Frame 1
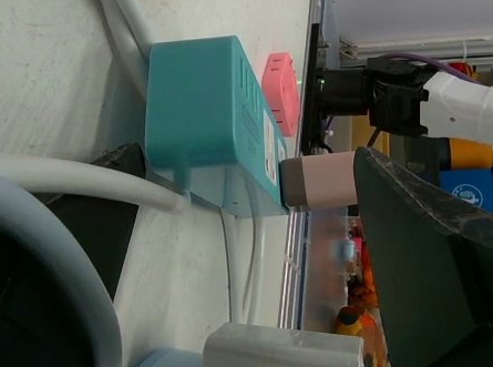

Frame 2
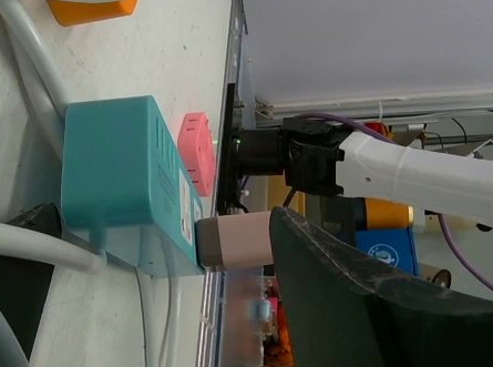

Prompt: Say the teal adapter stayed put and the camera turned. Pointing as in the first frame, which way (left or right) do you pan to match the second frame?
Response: right

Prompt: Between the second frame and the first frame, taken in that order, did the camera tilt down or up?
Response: down

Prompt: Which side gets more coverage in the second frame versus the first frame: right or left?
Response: right

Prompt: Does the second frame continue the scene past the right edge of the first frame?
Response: yes

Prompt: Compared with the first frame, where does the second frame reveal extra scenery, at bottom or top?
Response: top

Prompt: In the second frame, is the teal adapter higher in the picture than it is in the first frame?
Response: no

